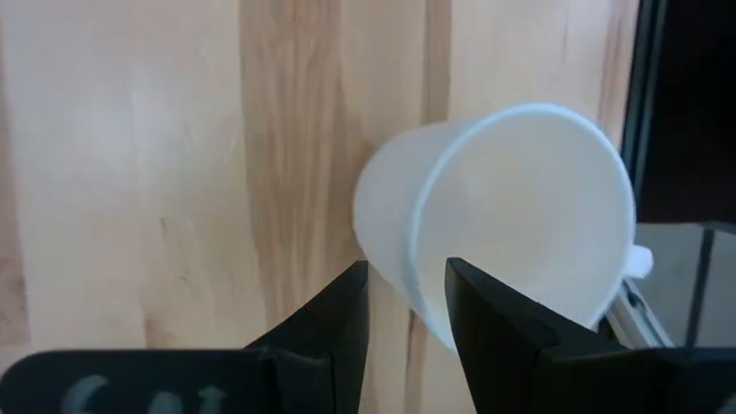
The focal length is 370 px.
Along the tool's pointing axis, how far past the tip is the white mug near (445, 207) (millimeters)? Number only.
96
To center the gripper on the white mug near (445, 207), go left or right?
right
